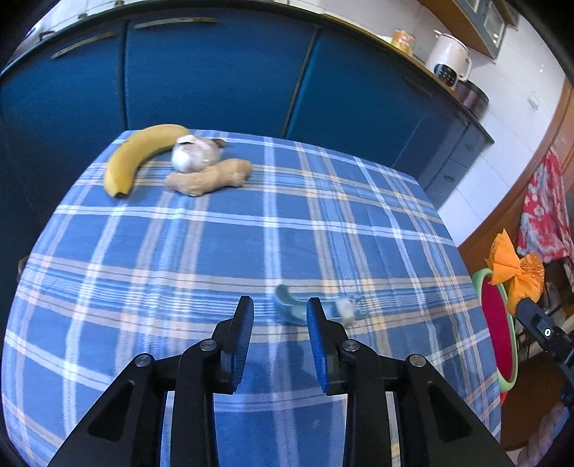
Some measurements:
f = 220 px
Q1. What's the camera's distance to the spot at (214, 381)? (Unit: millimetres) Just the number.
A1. 65

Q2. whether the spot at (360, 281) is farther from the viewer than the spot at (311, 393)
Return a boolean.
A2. true

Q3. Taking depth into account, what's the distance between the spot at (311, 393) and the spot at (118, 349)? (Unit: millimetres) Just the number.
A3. 135

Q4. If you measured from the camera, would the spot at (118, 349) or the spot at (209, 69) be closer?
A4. spot at (118, 349)

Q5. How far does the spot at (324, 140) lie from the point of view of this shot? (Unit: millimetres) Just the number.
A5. 562

